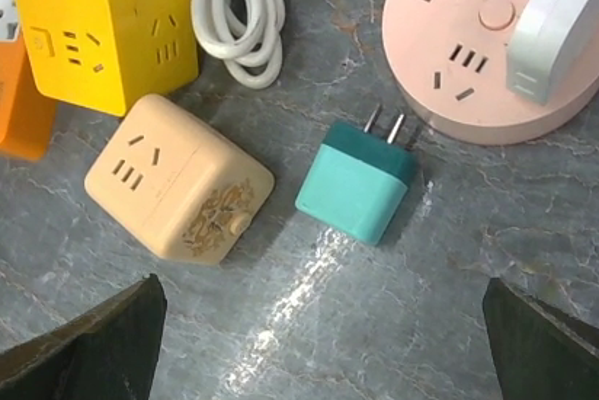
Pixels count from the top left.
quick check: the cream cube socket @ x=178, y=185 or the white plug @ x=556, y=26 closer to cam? white plug
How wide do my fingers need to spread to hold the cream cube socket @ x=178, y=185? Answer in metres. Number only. 0.073
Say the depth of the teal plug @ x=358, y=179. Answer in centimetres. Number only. 25.2
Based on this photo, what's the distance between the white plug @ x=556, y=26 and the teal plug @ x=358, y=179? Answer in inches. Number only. 4.1
